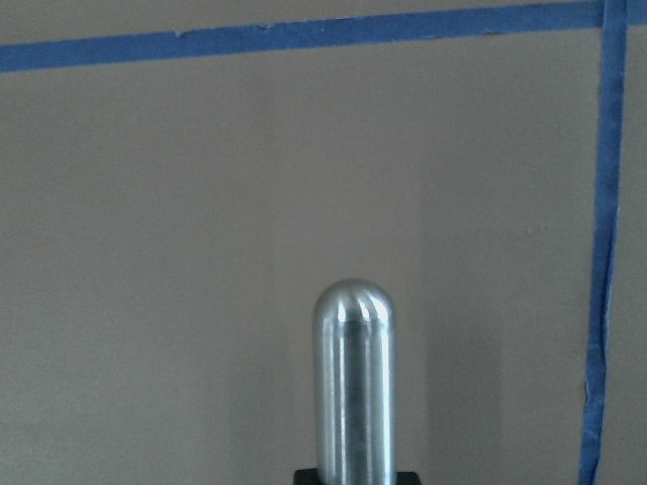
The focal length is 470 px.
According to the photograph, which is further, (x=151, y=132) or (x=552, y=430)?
(x=552, y=430)

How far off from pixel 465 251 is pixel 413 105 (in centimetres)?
6.4

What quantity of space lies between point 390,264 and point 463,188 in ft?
0.14

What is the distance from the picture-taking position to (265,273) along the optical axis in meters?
0.20

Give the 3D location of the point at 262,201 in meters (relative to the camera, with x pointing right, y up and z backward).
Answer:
(-0.025, 0.018, -0.192)

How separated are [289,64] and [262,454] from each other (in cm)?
17.0

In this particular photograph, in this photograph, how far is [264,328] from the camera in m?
0.20

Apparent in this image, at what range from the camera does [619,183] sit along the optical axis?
193 mm

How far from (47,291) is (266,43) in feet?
0.45

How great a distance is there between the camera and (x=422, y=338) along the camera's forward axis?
206mm

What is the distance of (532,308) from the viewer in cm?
20.4

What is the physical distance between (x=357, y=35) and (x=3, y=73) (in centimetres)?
13.7

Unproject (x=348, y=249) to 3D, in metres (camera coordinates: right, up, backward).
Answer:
(0.010, -0.002, -0.197)

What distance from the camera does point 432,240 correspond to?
197 millimetres

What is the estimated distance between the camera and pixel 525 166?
19.1 cm

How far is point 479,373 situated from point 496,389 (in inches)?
0.45

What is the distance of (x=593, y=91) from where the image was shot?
186mm

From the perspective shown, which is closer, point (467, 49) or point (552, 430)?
point (467, 49)

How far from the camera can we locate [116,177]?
190 mm

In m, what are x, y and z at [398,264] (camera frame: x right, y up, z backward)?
(0.032, -0.008, -0.199)

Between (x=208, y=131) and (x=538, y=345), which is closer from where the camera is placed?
(x=208, y=131)
